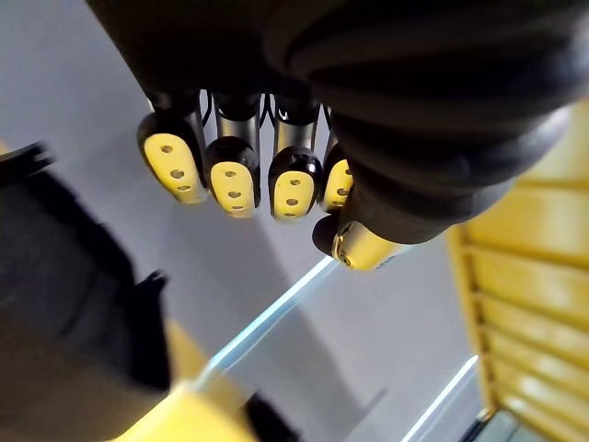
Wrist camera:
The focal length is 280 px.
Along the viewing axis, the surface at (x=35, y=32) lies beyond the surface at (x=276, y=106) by 36.5 cm.
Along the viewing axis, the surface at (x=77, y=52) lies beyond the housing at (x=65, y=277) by 39.3 cm.
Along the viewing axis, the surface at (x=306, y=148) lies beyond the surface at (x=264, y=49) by 5.7 cm.
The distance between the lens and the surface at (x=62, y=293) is 12.6 cm.
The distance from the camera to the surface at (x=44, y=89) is 50.5 cm.
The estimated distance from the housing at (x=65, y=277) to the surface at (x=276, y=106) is 12.3 cm.
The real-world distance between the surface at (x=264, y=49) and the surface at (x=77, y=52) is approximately 68.9 cm.
